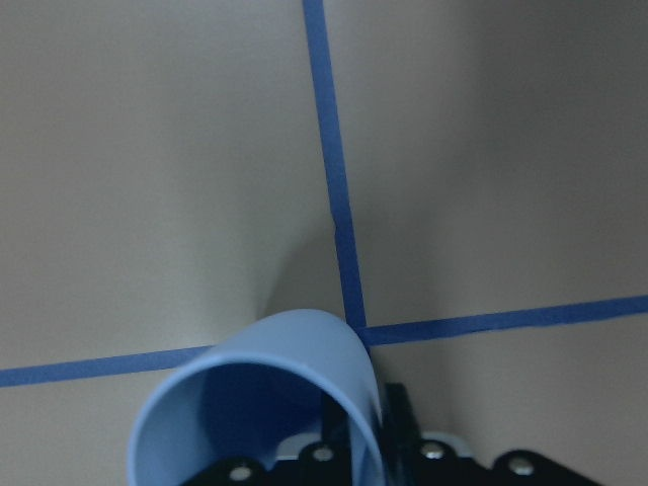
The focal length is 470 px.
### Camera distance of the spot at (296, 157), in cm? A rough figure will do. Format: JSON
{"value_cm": 23}

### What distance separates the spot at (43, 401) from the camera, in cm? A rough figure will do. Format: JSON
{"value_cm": 26}

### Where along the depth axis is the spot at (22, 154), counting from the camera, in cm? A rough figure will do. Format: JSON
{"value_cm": 25}

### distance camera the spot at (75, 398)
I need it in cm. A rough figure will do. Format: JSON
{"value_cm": 26}

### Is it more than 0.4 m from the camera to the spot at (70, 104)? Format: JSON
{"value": false}

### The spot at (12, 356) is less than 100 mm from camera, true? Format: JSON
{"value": false}

